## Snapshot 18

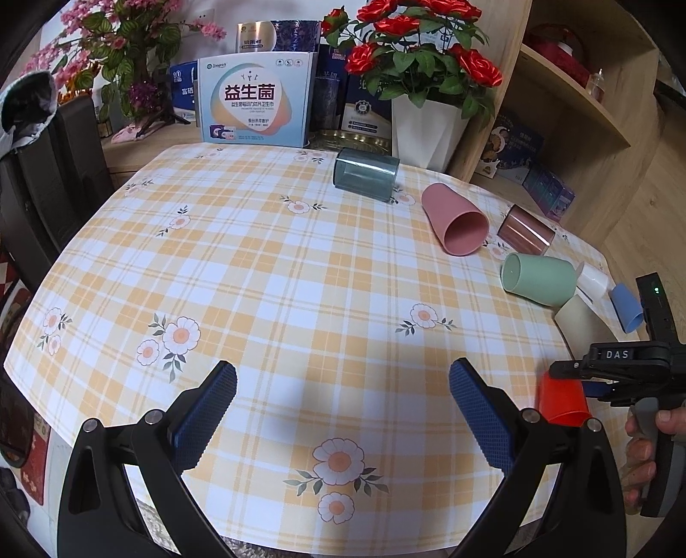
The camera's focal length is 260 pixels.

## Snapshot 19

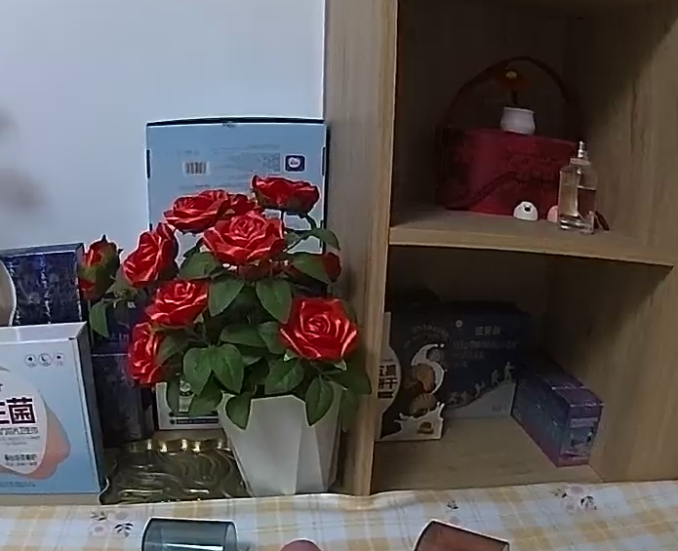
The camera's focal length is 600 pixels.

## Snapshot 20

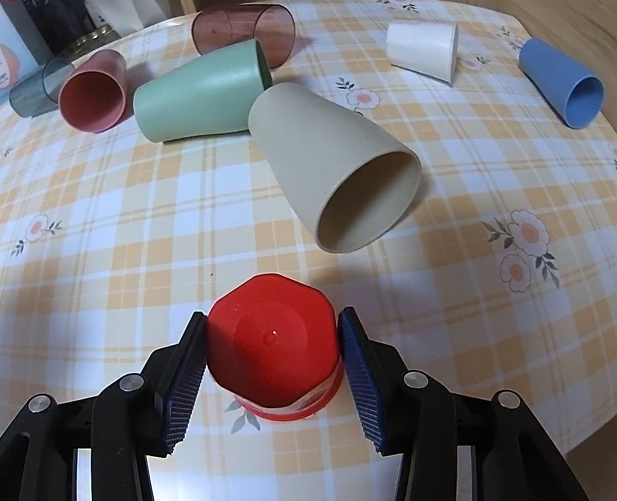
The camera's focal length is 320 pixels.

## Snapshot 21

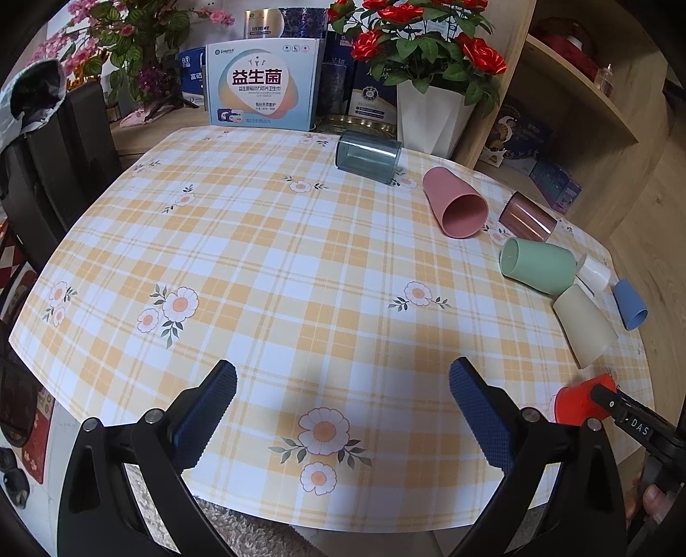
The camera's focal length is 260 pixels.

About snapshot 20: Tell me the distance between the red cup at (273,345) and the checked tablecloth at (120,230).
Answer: The distance is about 17.3 cm.
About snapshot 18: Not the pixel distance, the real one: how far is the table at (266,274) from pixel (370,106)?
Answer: It's about 61.4 cm.
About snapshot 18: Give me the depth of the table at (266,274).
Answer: Depth: 26.8 cm.
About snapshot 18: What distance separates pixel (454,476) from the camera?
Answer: 16.3 cm or so.
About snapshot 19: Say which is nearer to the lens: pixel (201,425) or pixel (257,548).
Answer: Looks like pixel (257,548).
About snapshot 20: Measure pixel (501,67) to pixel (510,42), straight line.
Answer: Close to 11.3 cm.
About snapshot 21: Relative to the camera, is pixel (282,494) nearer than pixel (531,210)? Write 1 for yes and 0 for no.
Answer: 1
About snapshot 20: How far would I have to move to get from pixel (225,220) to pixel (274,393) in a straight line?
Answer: Around 13.9 cm, point to point.
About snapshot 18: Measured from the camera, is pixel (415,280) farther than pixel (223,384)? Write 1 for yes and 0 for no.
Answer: 1
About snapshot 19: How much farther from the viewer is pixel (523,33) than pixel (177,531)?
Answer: 38.7 cm behind.
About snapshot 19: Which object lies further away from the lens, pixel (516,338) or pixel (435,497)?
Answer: The farther one is pixel (516,338).
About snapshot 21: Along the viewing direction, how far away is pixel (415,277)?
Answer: Depth: 28.3 cm.
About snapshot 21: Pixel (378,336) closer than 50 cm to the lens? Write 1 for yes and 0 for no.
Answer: 1
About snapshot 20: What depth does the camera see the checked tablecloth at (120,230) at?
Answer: Approximately 21.1 cm.
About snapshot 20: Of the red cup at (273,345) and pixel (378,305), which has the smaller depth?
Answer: The nearer one is the red cup at (273,345).
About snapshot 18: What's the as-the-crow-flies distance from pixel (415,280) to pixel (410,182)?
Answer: Roughly 24.2 cm in a straight line.
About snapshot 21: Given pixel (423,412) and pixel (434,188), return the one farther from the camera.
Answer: Pixel (434,188), I'd say.
